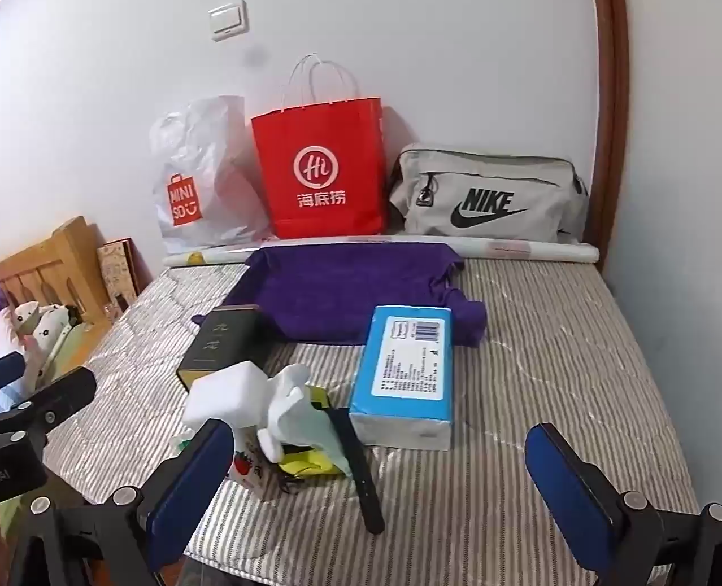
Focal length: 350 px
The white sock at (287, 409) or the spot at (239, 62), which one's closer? the white sock at (287, 409)
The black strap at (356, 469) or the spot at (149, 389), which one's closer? the black strap at (356, 469)
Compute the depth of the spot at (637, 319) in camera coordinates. 54.1 cm
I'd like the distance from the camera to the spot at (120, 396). 40.8 cm
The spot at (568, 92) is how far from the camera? 55.4 cm
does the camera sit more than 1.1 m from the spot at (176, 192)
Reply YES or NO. NO
